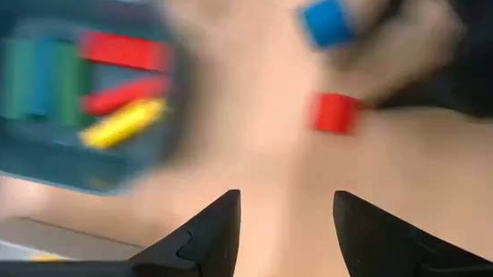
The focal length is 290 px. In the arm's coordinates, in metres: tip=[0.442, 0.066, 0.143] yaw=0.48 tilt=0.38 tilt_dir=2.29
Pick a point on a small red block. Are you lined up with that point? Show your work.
Small red block: at (109, 48)
Spot straight below the gripper: (288, 182)
Error right in the image ~ -0.159 m
Error up in the image ~ 0.120 m
Image right, in the arm's axes = (cos(yaw), sin(yaw)) = (cos(0.48), sin(0.48)) = (0.887, 0.462)
Image up, in the arm's axes = (-sin(yaw), cos(yaw)) = (-0.462, 0.887)
Move = error right * image right + error up * image up = -0.159 * (0.887, 0.462) + 0.120 * (-0.462, 0.887) = (-0.196, 0.033) m
Target = tip + move = (0.442, 0.066) + (-0.196, 0.033) = (0.246, 0.099) m
Length of the move = sqrt((-0.196)**2 + 0.033**2) = 0.199 m
Lined up (within 0.02 m)? 0.199 >= 0.02, so no
